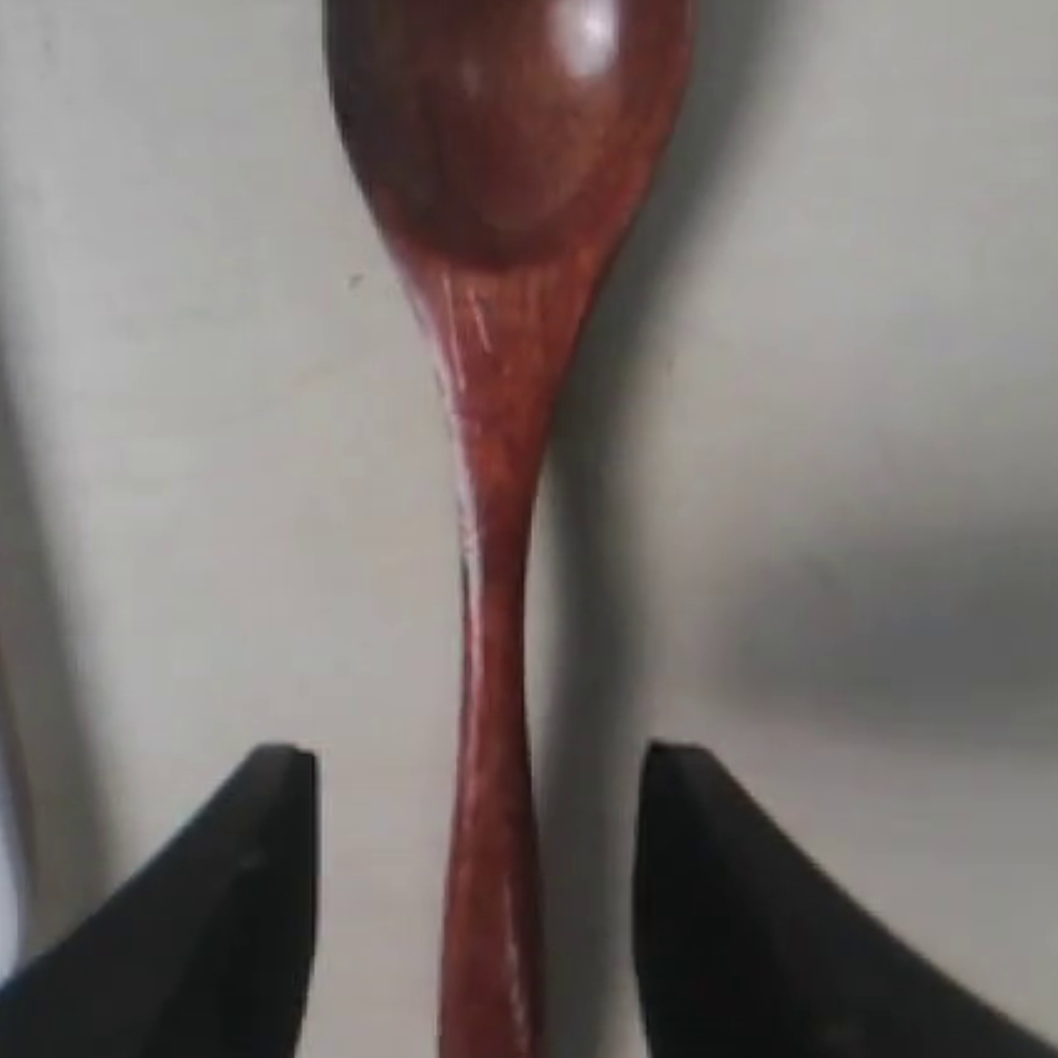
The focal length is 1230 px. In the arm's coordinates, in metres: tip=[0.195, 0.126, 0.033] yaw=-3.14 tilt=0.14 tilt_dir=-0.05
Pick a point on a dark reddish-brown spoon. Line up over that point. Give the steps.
Dark reddish-brown spoon: at (497, 457)
Spot straight below the gripper: (515, 689)
Offset right in the image ≈ -0.003 m
Offset up in the image ≈ 0.028 m
Image right, in the arm's axes = (cos(yaw), sin(yaw)) = (cos(-3.14), sin(-3.14)) = (-1.000, -0.002)
Image up, in the arm's axes = (-sin(yaw), cos(yaw)) = (0.002, -1.000)
Move = offset right × image right + offset up × image up = -0.003 × (-1.000, -0.002) + 0.028 × (0.002, -1.000) = (0.003, -0.028) m
Target = tip + move = (0.195, 0.126) + (0.003, -0.028) = (0.198, 0.098) m
Length of the move = √(0.003² + (-0.028)²) = 0.028 m
Already lined up (within 0.02 m)? 0.028 ≥ 0.02, so no
